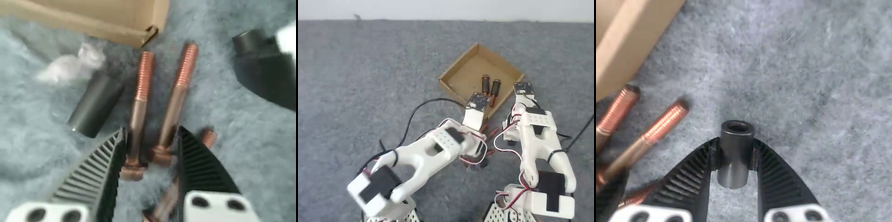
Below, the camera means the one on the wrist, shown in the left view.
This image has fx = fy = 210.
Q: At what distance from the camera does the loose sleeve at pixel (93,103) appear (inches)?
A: 4.4
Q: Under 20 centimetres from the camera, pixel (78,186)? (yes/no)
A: Yes.
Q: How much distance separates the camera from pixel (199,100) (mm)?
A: 136
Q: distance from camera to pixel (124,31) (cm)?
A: 9.7
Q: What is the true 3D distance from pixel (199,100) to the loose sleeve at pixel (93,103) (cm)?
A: 6.7
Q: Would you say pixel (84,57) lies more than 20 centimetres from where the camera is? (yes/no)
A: No.
